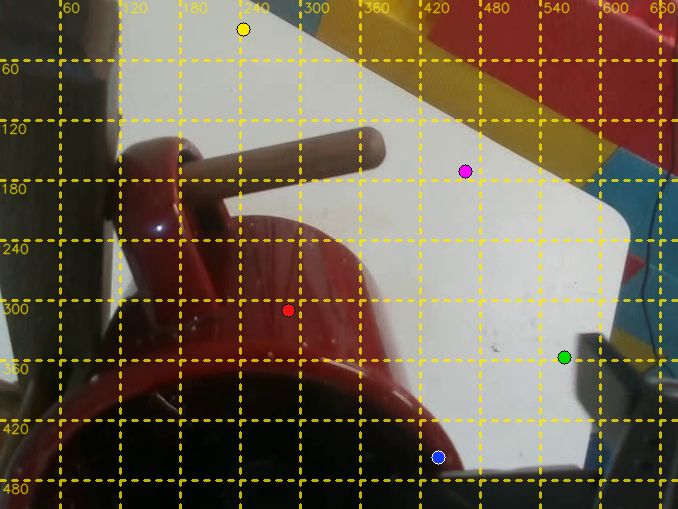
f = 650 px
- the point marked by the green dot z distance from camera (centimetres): 51
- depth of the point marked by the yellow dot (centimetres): 62
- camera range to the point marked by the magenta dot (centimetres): 60
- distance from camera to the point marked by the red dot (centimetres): 14
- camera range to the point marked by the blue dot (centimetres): 12
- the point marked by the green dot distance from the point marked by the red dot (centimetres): 43
